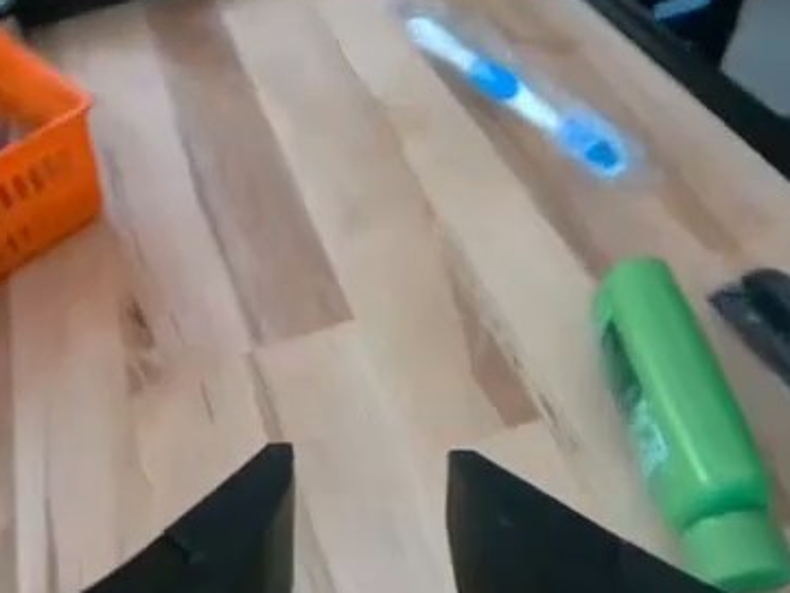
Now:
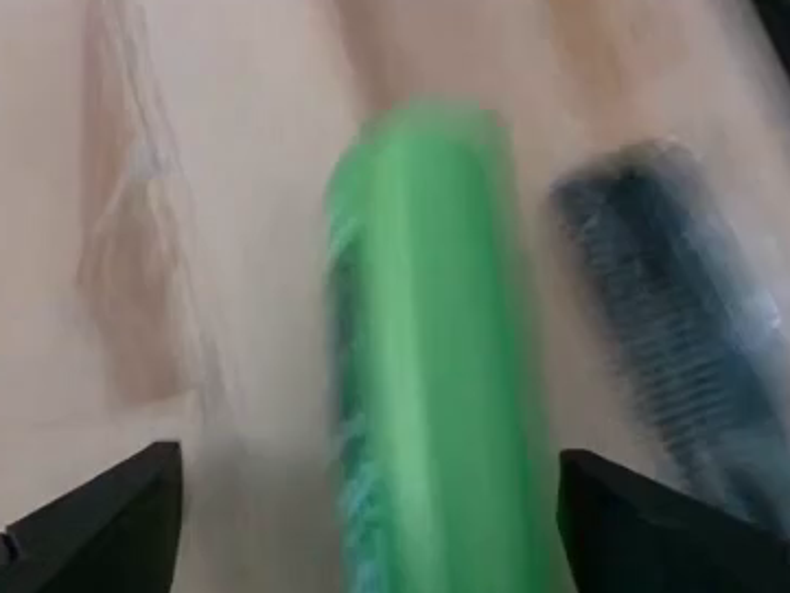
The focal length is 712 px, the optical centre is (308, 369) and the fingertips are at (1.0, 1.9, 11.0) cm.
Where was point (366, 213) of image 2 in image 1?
[615, 305]
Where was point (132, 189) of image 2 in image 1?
[486, 335]
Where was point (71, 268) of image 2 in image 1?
[467, 370]
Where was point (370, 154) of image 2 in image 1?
[605, 283]
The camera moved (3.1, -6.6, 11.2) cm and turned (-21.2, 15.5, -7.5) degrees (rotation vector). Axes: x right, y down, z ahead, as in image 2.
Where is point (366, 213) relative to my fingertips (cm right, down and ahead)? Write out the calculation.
Match in image 1: (615, 305)
Lens distortion: small
Corrected for the turn = (615, 305) rotated by (21.2, -15.5, 7.5) degrees = (446, 64)
Shift in y = 64 - 213 = -149 px
Pixels from centre = 64 - 369 = -305 px
Depth = (focal length × move down - pixels from centre × move ahead) / shift = (712 × (-6.6) - (-305) × 11.2) / (-149) = (-4699.2 - (-3416)) / (-149) = -1283.2 / (-149) = 8.6 cm
Right of the camera = (x - centre x) × depth / focal length = (366 - 308) × 8.6 / 712 = 0.7 cm
Down from the camera = (y - centre y) × depth / focal length = (213 - 369) × 8.6 / 712 = -1.9 cm
From the fingertips = (right, down, depth) - fingertips = (0.7, -1.9, 8.6) - (1.0, 1.9, 11.0) = (-0.3, -3.8, -2.4) cm
Is that point where the fingertips would close? no
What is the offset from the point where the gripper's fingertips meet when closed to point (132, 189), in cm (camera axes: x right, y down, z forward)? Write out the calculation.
Match in image 1: (486, 335)
Lens distortion: small
Corrected for the turn = (486, 335) rotated by (21.2, -15.5, 7.5) degrees = (316, 71)
Shift in x = 316 - 132 = 184 px
Pixels from centre = 316 - 308 = 8 px
Depth = (focal length × move right - pixels from centre × move ahead) / shift = (712 × 3.1 - 8 × 11.2) / 184 = (2207.2 - 89.6) / 184 = 2117.6 / 184 = 11.5 cm
Right of the camera = (x - centre x) × depth / focal length = (132 - 308) × 11.5 / 712 = -2.8 cm
Down from the camera = (y - centre y) × depth / focal length = (189 - 369) × 11.5 / 712 = -2.9 cm
From the fingertips = (right, down, depth) - fingertips = (-2.8, -2.9, 11.5) - (1.0, 1.9, 11.0) = (-3.8, -4.8, 0.5) cm
Is that point where the fingertips would close? no
